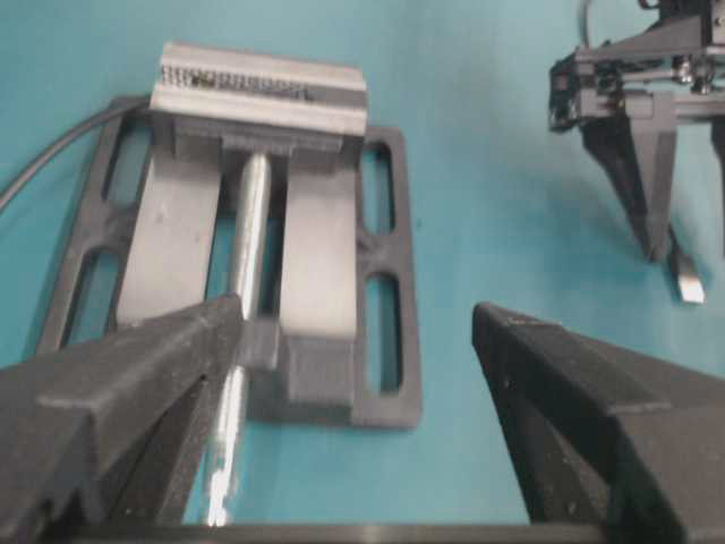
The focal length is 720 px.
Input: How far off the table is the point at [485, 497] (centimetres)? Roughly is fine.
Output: Measured up from the table, the point at [485, 497] is at 0 centimeters.
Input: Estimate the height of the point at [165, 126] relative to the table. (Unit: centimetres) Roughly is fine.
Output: Relative to the table, the height of the point at [165, 126] is 4 centimeters.
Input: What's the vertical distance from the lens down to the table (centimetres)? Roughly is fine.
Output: The camera is 29 centimeters above the table.
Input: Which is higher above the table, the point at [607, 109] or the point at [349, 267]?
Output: Of the point at [607, 109] and the point at [349, 267], the point at [607, 109] is higher.
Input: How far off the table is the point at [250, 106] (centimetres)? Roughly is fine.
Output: Measured up from the table, the point at [250, 106] is at 5 centimeters.
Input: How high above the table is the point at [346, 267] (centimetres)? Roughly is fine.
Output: Relative to the table, the height of the point at [346, 267] is 3 centimeters.
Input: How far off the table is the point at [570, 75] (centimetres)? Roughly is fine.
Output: Measured up from the table, the point at [570, 75] is at 7 centimeters.
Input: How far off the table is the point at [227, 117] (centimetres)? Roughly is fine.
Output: Measured up from the table, the point at [227, 117] is at 5 centimeters.
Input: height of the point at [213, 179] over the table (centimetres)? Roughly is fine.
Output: Relative to the table, the height of the point at [213, 179] is 3 centimeters.
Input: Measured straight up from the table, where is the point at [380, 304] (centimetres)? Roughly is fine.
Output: Measured up from the table, the point at [380, 304] is at 0 centimeters.
